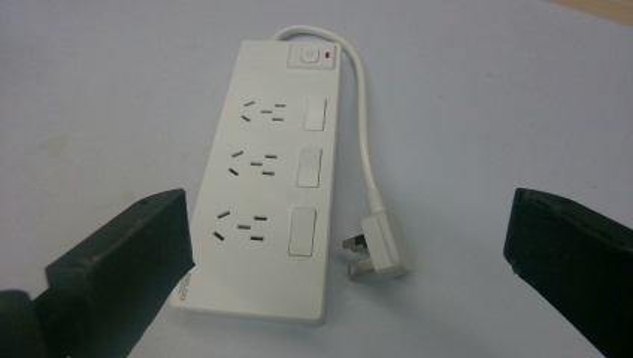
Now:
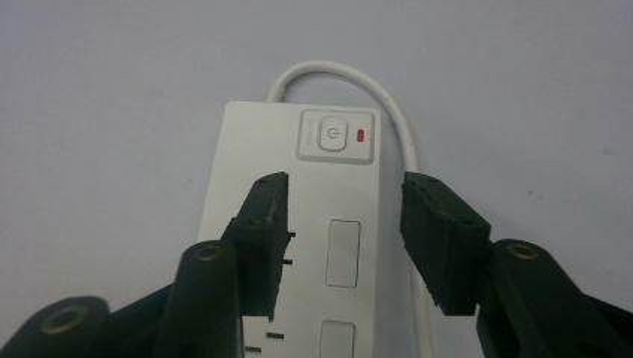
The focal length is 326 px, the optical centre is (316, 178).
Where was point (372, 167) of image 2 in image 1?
[334, 72]
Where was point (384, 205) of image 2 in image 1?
[344, 105]
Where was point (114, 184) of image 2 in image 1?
[161, 98]
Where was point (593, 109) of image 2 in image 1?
[480, 52]
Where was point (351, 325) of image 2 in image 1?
[319, 149]
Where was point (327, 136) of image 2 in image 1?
[306, 55]
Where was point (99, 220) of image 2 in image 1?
[150, 118]
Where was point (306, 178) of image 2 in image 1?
[292, 77]
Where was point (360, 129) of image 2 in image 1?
[327, 51]
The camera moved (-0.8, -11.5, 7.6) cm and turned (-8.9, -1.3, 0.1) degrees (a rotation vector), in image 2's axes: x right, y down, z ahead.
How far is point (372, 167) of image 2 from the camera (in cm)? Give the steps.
Same point in image 1: (334, 72)
Lens distortion: small
Corrected for the turn = (334, 72) rotated by (8.9, 1.3, -0.1) degrees = (343, 12)
Parallax in y = 12 - 167 = -155 px
Pixels from centre = 12 - 178 = -166 px
Depth = (focal length * move down - pixels from centre * move ahead) / parallax = (326 * (-11.5) - (-166) * 7.6) / (-155) = (-3749 - (-1261.6)) / (-155) = -2487.4 / (-155) = 16.0 cm
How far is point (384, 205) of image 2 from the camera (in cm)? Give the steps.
Same point in image 1: (344, 105)
Lens distortion: small
Corrected for the turn = (344, 105) rotated by (8.9, 1.3, -0.1) degrees = (353, 49)
Parallax in y = 49 - 205 = -156 px
Pixels from centre = 49 - 178 = -129 px
Depth = (focal length * move down - pixels from centre * move ahead) / parallax = (326 * (-11.5) - (-129) * 7.6) / (-156) = (-3749 - (-980.4)) / (-156) = -2768.6 / (-156) = 17.7 cm
